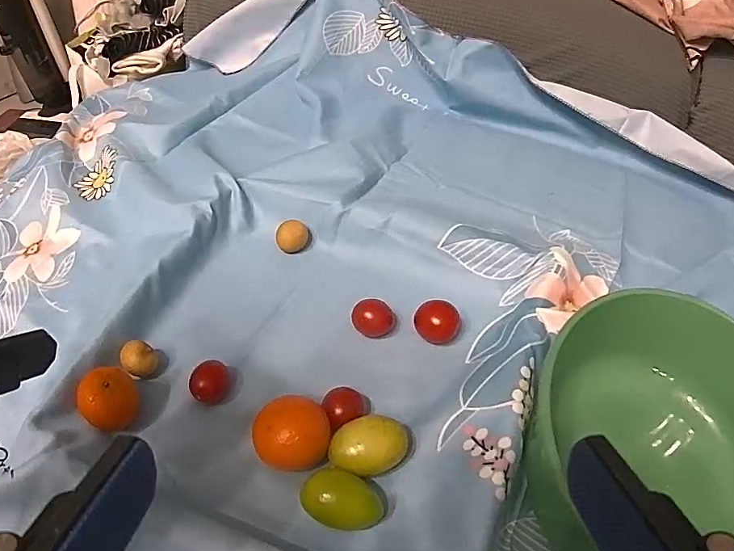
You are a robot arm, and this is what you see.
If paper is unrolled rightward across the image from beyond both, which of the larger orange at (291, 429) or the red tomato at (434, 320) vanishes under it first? the larger orange
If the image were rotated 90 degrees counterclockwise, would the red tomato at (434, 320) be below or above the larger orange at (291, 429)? above
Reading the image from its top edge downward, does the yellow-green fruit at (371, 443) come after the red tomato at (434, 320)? yes
